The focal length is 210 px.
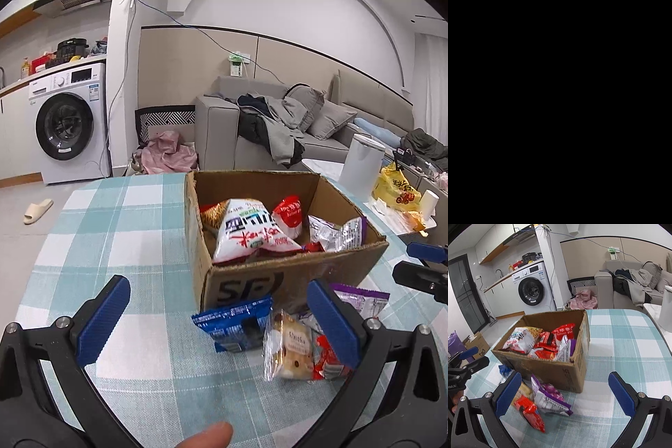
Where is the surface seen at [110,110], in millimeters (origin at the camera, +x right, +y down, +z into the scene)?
(-793, -788, 1165)

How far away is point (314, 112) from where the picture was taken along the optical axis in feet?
5.251

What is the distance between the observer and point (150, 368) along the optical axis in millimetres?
183

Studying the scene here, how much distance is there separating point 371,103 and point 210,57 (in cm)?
231.0

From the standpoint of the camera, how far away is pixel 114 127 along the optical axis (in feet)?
4.147

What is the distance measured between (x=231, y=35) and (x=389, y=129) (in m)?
2.705

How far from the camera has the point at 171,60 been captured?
1518mm

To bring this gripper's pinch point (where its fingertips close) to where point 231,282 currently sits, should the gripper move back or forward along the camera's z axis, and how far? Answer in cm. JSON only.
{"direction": "forward", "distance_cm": 4.1}

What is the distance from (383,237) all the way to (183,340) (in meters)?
0.273

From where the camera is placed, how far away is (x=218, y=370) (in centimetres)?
19.2

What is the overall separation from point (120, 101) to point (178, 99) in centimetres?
78.2

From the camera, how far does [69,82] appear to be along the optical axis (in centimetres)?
90.6

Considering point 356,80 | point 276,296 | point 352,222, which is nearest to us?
point 276,296

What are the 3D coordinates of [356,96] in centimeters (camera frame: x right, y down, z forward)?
(179.4, -166.9, 203.6)

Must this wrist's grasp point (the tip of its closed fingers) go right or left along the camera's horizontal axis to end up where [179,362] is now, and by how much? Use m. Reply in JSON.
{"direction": "left", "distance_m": 0.044}

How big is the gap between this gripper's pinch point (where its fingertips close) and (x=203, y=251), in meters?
0.051

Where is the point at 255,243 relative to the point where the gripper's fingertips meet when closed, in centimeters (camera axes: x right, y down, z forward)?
(3.3, -1.1, 6.9)

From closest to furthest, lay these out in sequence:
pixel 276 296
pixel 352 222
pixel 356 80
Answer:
pixel 276 296 < pixel 352 222 < pixel 356 80

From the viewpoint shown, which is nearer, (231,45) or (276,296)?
(276,296)

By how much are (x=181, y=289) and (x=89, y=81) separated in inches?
58.79

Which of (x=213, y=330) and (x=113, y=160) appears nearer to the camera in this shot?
(x=213, y=330)

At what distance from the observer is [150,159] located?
1538mm

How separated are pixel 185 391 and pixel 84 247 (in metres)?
0.278

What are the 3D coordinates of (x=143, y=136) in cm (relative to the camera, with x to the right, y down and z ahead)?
(-80.1, -87.5, 189.1)

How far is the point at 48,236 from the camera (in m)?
0.308

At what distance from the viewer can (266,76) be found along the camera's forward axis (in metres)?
1.817

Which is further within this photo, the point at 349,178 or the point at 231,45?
the point at 231,45
